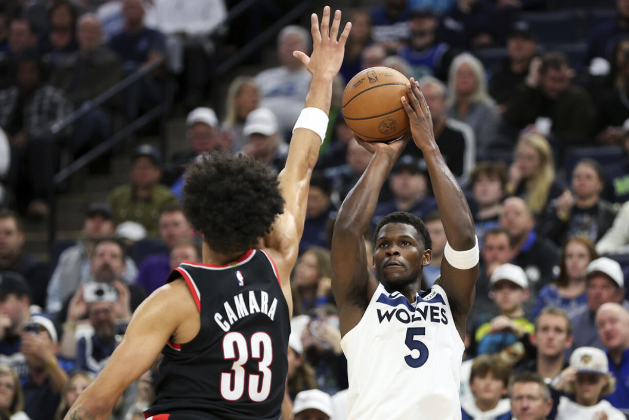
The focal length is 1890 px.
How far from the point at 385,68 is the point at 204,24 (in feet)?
54.1

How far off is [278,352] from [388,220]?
165cm

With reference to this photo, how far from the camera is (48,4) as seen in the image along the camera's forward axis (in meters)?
28.5

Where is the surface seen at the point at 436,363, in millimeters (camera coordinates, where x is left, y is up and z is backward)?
(-527, -664, -8180)

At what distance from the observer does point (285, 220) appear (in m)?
8.37

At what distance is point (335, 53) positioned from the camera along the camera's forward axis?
30.9ft

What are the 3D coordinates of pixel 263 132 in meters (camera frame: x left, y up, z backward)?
(0.55, 0.84, -20.53)

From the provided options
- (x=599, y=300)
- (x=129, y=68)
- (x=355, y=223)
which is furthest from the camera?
(x=129, y=68)

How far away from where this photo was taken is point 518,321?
600 inches

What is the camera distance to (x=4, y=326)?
56.3 feet

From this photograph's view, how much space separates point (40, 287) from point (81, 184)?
16.2 ft

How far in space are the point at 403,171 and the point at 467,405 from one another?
494 cm

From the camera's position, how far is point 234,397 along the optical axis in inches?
279

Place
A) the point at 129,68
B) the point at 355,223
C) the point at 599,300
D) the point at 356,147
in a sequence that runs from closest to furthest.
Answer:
the point at 355,223 < the point at 599,300 < the point at 356,147 < the point at 129,68

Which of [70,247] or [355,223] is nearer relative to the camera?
[355,223]

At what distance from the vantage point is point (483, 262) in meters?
17.0

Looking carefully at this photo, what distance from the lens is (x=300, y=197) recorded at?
8.59 m

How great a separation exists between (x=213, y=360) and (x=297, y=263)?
10.8m

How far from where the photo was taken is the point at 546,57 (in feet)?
66.4

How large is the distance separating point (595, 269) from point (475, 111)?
617cm

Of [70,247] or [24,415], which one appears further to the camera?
[70,247]

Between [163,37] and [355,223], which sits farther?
[163,37]

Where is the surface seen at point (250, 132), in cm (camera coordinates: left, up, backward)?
(70, 84, -2059)
